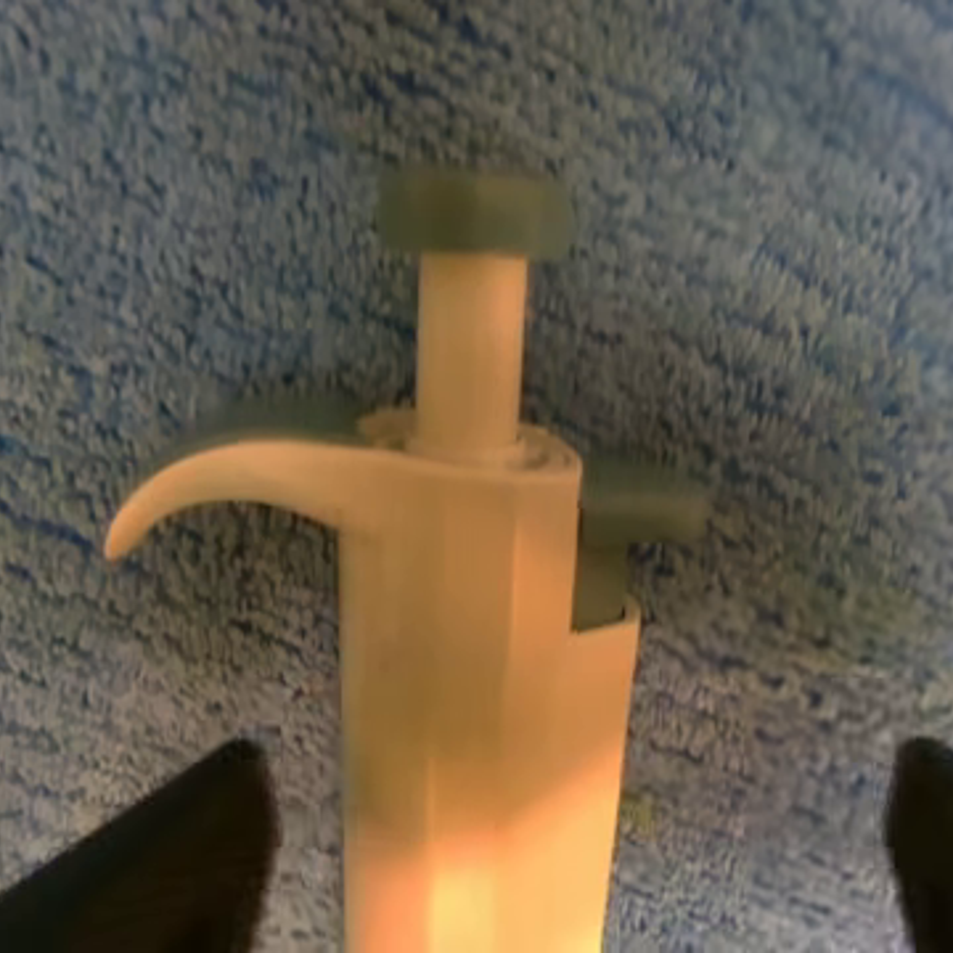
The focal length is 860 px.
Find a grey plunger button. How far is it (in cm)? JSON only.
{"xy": [499, 213], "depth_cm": 8.9}
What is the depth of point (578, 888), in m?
0.11
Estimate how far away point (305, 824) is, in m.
0.12
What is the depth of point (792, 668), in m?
0.12
